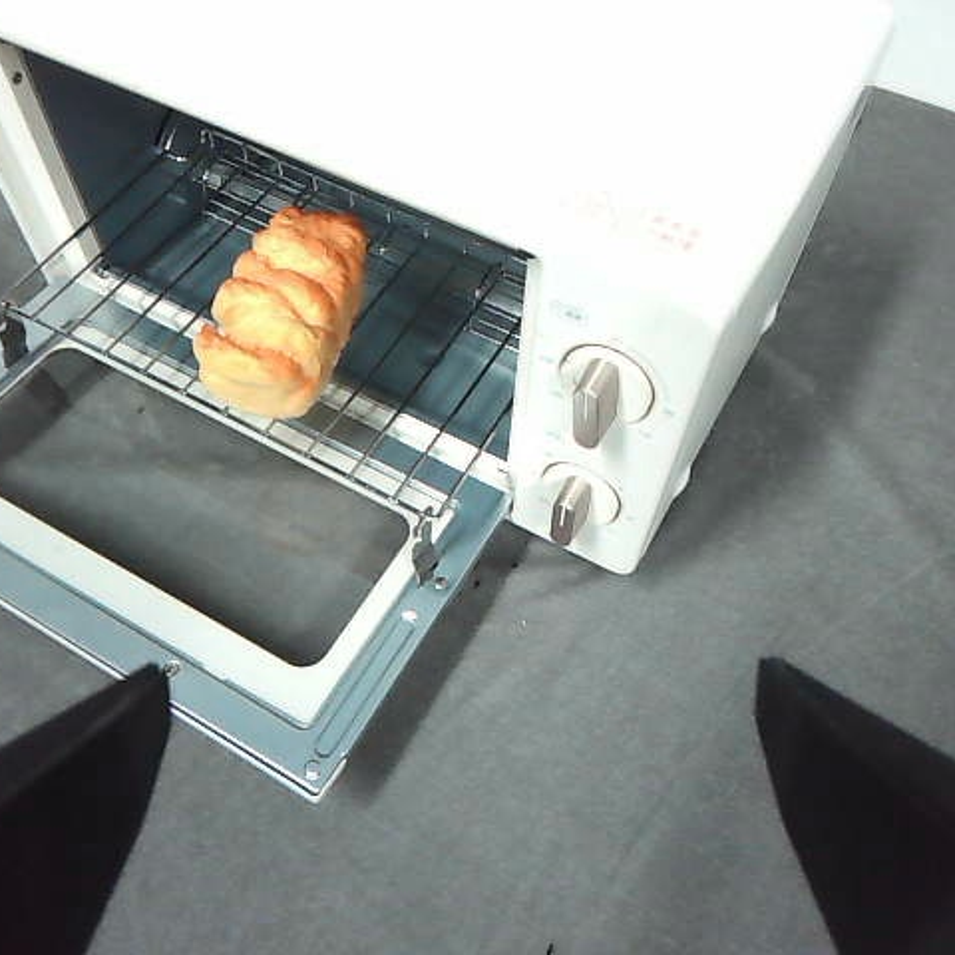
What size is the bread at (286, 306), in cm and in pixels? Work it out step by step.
Physical span ≈ 10.1 cm
Endpoints: (239, 406), (331, 214)
Span in pixels = √((331 - 239)² + (406 - 214)²) = 213 px
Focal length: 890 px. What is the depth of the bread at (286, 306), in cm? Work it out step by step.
Depth = focal length × physical span / span in pixels = 890 × 10.1 / 213 = 42.2 cm
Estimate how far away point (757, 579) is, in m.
0.456
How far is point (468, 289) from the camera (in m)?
0.511
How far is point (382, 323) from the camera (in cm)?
50.0
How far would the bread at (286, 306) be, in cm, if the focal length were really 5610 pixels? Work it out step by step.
Depth = focal length × physical span / span in pixels = 5610 × 10.1 / 213 = 266.0 cm
